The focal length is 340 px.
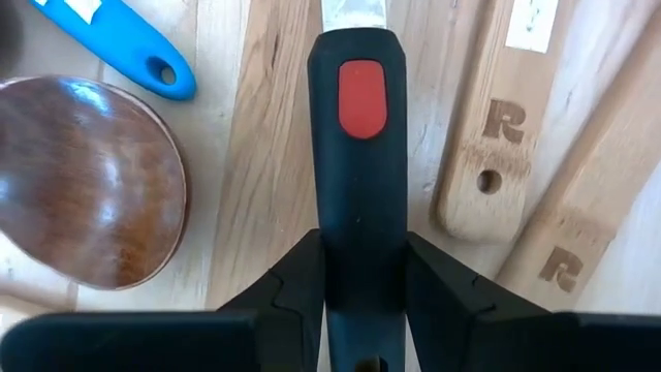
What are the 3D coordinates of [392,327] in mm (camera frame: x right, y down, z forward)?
(18, 41, 99)

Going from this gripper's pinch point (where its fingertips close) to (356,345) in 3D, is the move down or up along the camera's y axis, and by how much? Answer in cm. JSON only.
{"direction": "down", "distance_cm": 2.8}

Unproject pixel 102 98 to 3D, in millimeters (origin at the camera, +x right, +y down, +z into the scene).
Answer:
(-65, -26, 95)

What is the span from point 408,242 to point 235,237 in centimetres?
5.7

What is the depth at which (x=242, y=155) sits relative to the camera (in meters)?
0.109

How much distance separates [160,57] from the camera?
0.099 metres

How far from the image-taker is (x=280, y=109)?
108mm

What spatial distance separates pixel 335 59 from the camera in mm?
86

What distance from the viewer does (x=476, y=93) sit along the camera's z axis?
0.328 feet

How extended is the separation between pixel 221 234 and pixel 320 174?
0.141 feet

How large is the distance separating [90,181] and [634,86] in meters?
0.166

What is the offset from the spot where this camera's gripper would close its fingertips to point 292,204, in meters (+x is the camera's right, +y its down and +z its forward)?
(-0.023, -0.014, 0.002)

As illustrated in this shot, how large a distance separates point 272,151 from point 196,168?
1.01 inches

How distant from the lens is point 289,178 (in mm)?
110

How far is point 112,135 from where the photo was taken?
97 mm

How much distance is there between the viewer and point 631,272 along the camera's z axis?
112 millimetres

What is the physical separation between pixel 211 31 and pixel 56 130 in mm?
55

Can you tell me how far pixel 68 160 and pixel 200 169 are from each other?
37 millimetres

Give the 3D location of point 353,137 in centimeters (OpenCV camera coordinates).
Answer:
(0.6, -1.4, 8.9)

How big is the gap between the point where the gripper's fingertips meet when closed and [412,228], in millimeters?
18

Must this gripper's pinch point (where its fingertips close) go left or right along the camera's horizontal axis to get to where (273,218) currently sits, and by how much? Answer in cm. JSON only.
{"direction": "left", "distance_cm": 3.0}

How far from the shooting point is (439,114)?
107 millimetres
